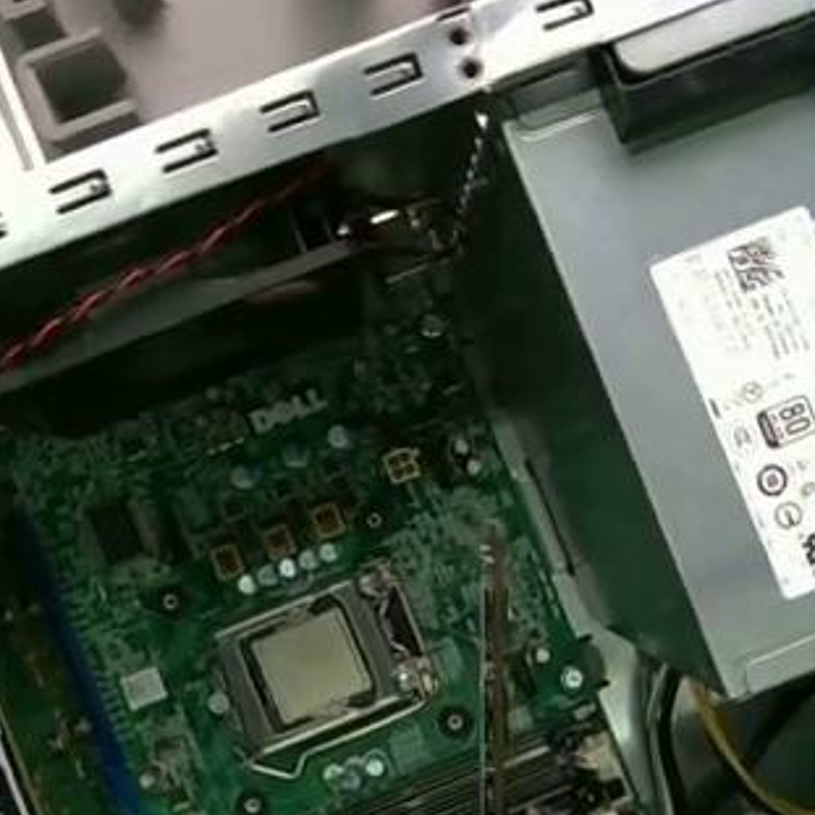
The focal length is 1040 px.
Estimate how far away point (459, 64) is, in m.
0.209
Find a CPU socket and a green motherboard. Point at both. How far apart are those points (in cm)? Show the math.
CPU socket: pixel (307, 664), depth ≈ 35.3 cm
Green motherboard: pixel (208, 604), depth ≈ 35.6 cm
Offset across the image ≈ 4.0 cm
Depth offset = 35.6 - 35.3 = 0.3 cm
Straight-line distance = sqrt(offset across the image^2 + depth offset^2) = sqrt(4.0^2 + 0.3^2) = 4.0 cm
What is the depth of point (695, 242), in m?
0.224
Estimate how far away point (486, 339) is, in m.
0.358
